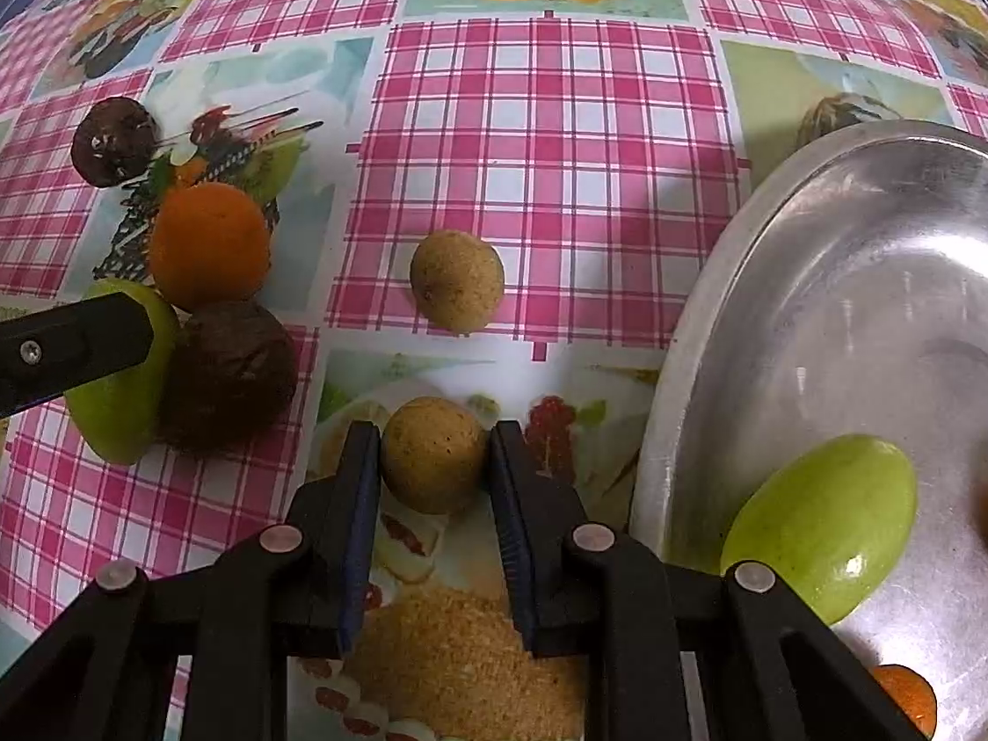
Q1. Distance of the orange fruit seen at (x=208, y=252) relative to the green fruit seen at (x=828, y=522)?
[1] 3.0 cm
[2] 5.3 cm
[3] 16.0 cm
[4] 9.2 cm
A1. [3]

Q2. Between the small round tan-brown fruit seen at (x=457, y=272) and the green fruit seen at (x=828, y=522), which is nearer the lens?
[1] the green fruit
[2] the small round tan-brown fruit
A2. [1]

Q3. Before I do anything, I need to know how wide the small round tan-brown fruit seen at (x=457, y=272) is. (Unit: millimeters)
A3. 24 mm

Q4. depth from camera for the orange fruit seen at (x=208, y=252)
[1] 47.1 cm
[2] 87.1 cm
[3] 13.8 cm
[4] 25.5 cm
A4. [3]

